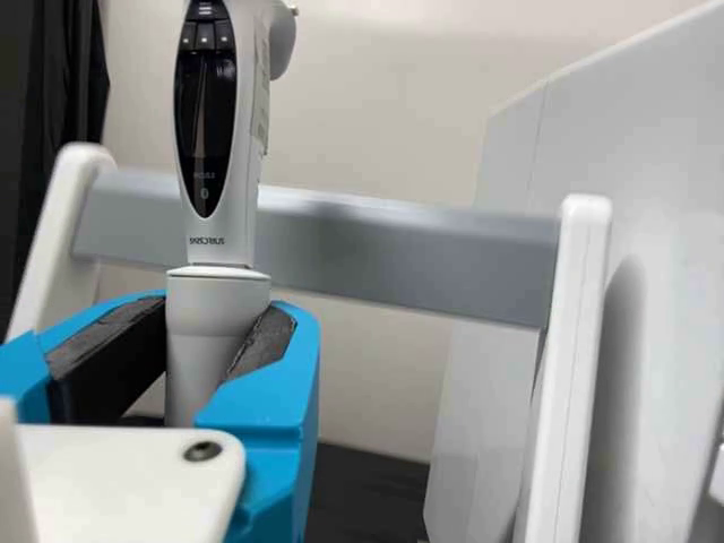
* **closest between point (602, 77) and point (153, 52):** Point (602, 77).
* **estimated depth of point (496, 79):** 86 centimetres.
* **depth reading for point (115, 111):** 105 centimetres.
* **point (439, 422) or point (201, 59) farther away:** Point (439, 422).
* **Euclidean point (602, 77)–point (496, 79):** 63 centimetres.
